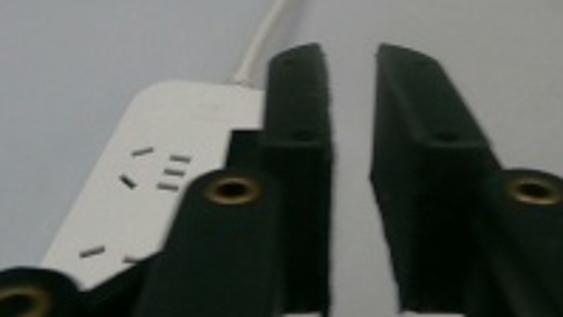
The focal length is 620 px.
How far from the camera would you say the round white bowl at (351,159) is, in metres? no round white bowl in this image
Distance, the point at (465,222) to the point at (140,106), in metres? 0.176
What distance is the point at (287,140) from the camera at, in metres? 0.083
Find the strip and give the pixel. (145,174)
